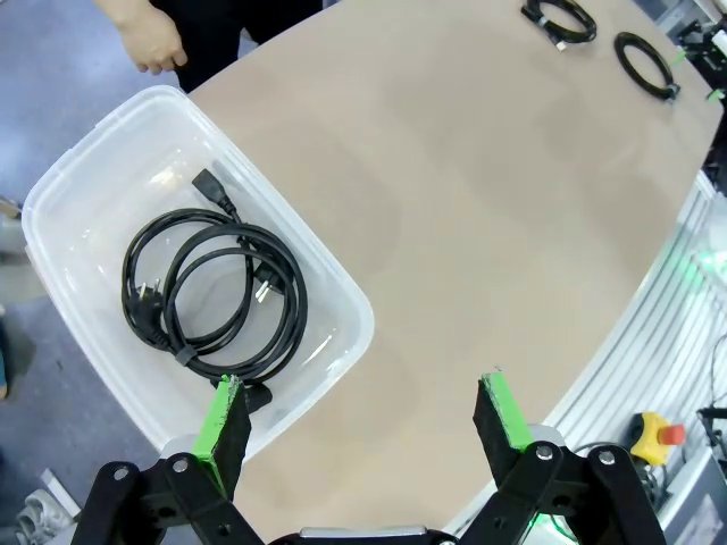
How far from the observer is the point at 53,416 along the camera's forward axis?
112.0 cm

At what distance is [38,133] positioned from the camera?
131.3cm

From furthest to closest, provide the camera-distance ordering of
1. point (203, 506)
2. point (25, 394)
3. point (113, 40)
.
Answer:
point (113, 40)
point (25, 394)
point (203, 506)

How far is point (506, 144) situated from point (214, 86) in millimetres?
387

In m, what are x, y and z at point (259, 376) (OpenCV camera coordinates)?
(-0.100, 0.093, 0.388)

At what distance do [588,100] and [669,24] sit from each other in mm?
1487

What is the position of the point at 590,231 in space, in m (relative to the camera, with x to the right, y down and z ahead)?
(0.305, -0.067, 0.493)

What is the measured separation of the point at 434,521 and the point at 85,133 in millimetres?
1762

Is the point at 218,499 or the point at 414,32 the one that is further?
the point at 414,32

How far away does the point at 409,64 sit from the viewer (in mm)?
506

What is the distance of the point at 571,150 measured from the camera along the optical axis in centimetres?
51.3

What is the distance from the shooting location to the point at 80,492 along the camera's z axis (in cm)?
108.2

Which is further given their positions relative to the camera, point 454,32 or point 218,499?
point 454,32

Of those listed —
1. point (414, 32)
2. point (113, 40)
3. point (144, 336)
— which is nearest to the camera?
point (144, 336)

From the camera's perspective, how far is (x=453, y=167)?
1.585 ft

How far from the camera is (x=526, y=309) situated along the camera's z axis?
1.516ft

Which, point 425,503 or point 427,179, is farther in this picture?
point 427,179

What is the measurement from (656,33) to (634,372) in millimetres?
729

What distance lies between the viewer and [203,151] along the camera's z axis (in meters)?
0.434

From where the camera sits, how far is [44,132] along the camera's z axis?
4.322ft

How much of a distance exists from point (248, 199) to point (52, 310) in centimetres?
124.8

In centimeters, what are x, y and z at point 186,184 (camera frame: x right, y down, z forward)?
(-19.7, -10.9, 42.7)

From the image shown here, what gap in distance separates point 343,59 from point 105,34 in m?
1.745
